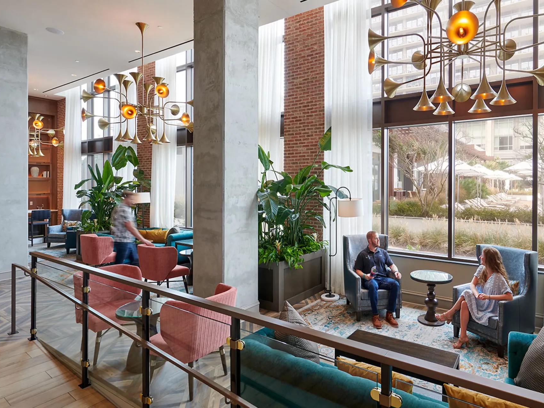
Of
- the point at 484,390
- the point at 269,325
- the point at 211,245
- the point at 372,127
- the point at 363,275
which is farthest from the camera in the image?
the point at 372,127

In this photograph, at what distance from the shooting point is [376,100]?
608 cm

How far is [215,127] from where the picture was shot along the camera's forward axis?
411 centimetres

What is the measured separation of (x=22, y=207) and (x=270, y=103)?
446 cm

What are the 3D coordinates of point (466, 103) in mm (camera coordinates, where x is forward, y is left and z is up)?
(5377, -2679, 1387)

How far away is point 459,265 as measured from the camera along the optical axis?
5.42m

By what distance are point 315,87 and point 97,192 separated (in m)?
5.73

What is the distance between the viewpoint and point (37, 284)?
3.77 metres

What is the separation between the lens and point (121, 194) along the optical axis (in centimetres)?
919

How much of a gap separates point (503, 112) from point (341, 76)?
2.33 meters

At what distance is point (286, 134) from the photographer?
22.8ft

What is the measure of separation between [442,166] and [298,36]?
3291 mm

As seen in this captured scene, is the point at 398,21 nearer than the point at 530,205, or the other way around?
the point at 530,205

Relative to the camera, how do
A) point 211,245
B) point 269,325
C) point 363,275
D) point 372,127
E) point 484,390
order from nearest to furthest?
point 484,390, point 269,325, point 211,245, point 363,275, point 372,127

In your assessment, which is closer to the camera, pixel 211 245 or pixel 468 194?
pixel 211 245

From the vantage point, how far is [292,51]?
684 cm

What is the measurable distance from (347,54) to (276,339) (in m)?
5.28

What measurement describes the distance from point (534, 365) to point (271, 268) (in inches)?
131

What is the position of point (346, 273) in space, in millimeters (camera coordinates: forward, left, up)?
(5337, -1020, -952)

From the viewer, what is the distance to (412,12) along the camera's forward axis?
19.4 ft

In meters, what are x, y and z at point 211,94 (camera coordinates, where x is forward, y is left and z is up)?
(4.16, 0.66, 1.18)

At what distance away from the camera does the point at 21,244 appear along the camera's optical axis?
20.2 ft

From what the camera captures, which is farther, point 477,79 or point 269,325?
point 477,79
